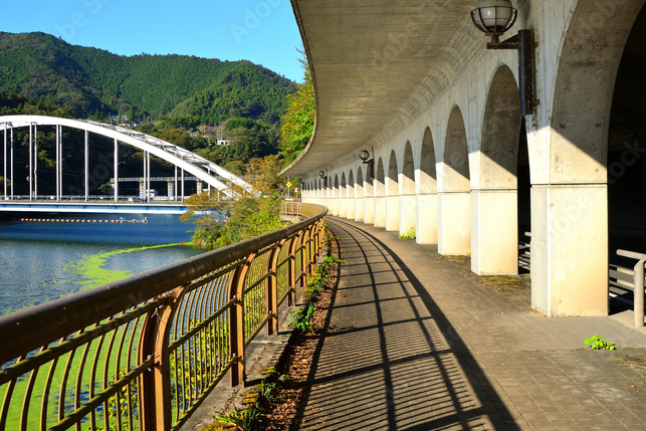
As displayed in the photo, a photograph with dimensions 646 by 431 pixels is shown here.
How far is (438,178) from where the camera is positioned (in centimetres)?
1704

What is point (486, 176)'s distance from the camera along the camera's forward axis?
12.5m

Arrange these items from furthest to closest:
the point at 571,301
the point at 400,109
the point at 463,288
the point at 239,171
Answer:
1. the point at 239,171
2. the point at 400,109
3. the point at 463,288
4. the point at 571,301

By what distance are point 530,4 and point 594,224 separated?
3.07m

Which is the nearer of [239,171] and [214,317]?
[214,317]

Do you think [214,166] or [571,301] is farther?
[214,166]

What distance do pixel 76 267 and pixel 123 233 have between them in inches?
1181

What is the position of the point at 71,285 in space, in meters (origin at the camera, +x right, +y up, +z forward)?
(-11.09, -3.09, 29.52)

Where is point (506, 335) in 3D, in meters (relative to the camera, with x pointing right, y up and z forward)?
(2.10, -1.36, 7.43)

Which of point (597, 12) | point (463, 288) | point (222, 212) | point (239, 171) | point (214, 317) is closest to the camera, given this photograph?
point (214, 317)

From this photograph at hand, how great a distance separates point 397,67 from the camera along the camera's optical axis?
15419 mm

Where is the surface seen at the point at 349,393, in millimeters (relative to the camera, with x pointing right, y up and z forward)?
(218, -1451, 5410)

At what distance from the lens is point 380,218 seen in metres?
33.2

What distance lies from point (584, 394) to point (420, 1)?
689cm

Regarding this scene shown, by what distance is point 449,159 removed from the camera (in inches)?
652

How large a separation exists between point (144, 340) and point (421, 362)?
3665mm

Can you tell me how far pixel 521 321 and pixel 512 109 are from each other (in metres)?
5.02

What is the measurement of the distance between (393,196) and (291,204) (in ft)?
44.5

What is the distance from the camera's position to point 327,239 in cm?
1967

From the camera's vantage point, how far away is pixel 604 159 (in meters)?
8.12

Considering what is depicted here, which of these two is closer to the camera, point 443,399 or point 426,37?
point 443,399

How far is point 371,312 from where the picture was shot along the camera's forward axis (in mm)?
8972

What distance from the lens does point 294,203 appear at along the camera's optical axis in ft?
138
